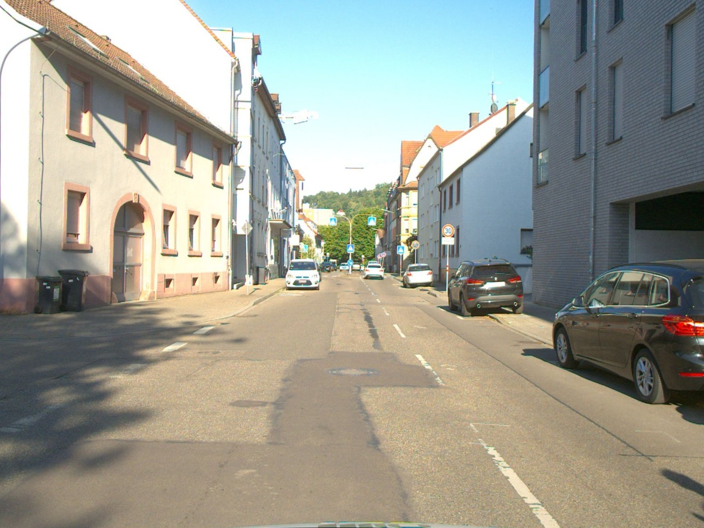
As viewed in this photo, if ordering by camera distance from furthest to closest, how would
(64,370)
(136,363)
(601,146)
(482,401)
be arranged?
(601,146) → (136,363) → (64,370) → (482,401)

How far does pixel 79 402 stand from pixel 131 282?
16.8 metres

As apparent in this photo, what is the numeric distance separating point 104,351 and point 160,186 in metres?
14.4

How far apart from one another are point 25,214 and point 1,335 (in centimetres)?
453

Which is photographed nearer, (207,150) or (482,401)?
(482,401)

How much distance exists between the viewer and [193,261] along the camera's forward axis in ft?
94.1

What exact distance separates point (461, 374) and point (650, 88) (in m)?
10.2

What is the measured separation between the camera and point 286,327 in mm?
16634

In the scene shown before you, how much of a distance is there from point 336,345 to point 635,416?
663cm

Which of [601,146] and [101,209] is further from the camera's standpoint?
[101,209]

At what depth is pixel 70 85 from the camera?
19236 millimetres

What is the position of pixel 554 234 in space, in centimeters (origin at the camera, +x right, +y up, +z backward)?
(682, 94, -2411)

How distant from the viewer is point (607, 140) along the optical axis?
1941cm

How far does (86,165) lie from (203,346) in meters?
9.73

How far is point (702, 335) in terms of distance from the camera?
7.77 m

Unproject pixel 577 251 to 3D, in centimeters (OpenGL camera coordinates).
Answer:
(684, 36, -2172)

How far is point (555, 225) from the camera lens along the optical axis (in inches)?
941

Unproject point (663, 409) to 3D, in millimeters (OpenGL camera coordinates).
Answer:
(3484, -1556, -8039)

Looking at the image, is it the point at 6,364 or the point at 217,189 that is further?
the point at 217,189

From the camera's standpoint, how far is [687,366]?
311 inches

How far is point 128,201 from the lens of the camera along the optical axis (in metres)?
22.9

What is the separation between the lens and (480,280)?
2085 centimetres

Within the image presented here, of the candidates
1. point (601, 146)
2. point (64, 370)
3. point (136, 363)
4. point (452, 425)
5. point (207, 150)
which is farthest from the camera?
point (207, 150)
